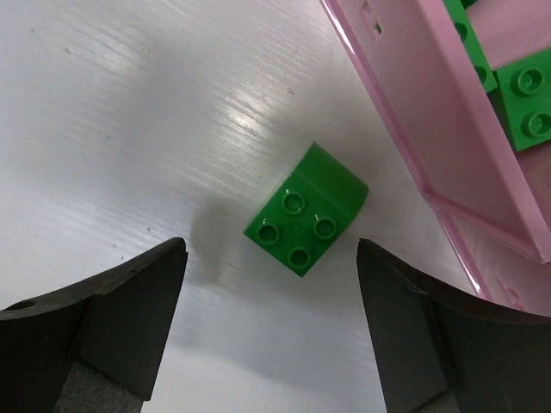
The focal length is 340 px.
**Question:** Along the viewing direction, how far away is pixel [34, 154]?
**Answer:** 15 cm

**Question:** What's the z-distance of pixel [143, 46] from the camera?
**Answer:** 14 cm

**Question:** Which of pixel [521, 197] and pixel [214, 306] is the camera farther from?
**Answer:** Pixel [214, 306]

